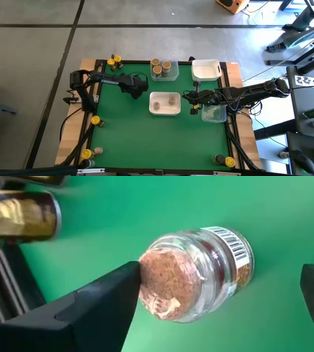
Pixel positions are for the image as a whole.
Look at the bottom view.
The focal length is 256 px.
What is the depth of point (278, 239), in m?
0.13
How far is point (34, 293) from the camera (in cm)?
25.1
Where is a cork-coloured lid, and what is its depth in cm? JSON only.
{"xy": [193, 275], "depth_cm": 10.0}
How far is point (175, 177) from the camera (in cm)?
15.8
